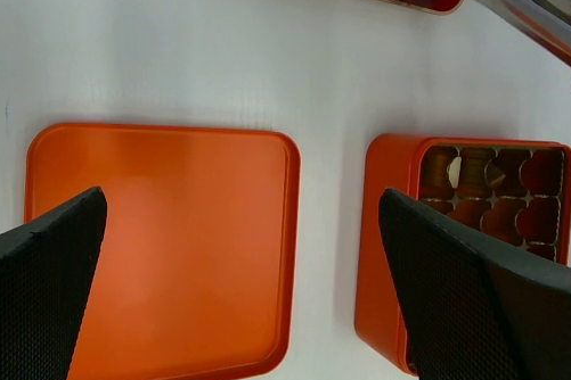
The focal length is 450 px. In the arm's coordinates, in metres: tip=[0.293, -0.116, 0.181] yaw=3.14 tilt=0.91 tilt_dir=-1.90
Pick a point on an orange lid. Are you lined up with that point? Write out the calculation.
Orange lid: pixel (188, 310)
Going straight down, the gripper lands at: (150, 164)
Offset right in the picture: about 0.027 m
Offset up in the picture: about -0.106 m
Picture right, in the arm's axes = (cos(yaw), sin(yaw)) = (cos(3.14), sin(3.14)) = (-1.000, 0.002)
Picture up, in the arm's axes = (-sin(yaw), cos(yaw)) = (-0.002, -1.000)
Move = offset right * picture right + offset up * picture up = 0.027 * (-1.000, 0.002) + (-0.106) * (-0.002, -1.000) = (-0.027, 0.106) m
Target = tip + move = (0.293, -0.116) + (-0.027, 0.106) = (0.266, -0.010) m
Distance to move = sqrt((-0.027)^2 + 0.106^2) = 0.109 m
Lined up (within 0.02 m)? 0.109 >= 0.02, so no
